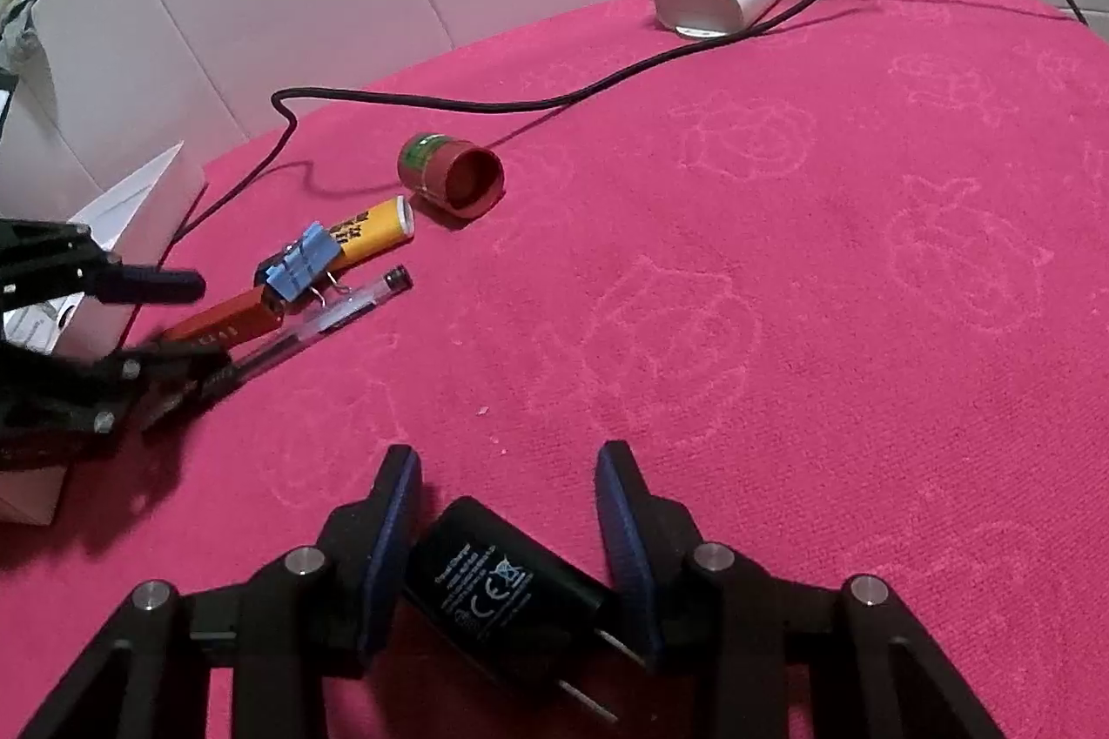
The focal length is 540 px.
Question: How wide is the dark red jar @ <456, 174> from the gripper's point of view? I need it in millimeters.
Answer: 28 millimeters

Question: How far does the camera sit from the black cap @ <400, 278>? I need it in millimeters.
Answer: 199 millimeters

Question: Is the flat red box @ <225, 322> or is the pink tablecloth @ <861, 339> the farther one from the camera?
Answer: the flat red box

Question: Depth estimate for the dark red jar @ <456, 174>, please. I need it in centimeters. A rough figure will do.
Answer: 20 centimeters

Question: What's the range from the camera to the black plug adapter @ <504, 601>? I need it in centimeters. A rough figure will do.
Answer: 9 centimeters

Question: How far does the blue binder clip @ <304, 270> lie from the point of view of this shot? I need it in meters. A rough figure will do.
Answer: 0.21 meters

